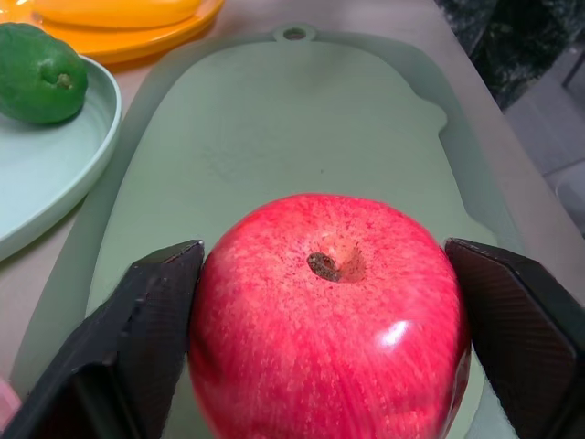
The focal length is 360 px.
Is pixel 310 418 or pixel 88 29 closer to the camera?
pixel 310 418

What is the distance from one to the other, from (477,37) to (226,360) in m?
0.87

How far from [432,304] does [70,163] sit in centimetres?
20.3

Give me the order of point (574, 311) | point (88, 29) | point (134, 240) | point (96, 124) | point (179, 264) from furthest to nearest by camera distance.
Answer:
point (88, 29), point (96, 124), point (134, 240), point (179, 264), point (574, 311)

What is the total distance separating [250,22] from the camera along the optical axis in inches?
12.00

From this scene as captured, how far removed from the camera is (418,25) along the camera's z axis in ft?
0.97

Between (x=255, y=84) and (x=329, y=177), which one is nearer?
(x=329, y=177)

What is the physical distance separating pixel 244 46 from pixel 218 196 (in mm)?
153

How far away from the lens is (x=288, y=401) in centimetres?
6.4

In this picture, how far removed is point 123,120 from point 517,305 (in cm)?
23.9

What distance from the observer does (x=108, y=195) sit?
0.619 ft

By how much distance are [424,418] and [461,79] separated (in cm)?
24.3

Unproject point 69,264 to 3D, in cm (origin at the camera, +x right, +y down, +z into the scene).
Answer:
(-10.1, 2.0, 16.3)

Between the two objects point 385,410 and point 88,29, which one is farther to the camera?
point 88,29

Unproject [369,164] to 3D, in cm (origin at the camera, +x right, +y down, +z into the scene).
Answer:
(4.2, -3.2, 19.8)

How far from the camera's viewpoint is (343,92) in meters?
0.24

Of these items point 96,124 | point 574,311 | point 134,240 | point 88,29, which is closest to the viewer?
point 574,311

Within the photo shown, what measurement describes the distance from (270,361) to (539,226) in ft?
0.53

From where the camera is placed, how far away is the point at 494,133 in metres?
0.21

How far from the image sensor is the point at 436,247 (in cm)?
9.4

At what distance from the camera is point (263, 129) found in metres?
0.22

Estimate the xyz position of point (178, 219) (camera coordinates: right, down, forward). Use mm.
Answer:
(-57, -1, 182)

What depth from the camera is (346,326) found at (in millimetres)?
69
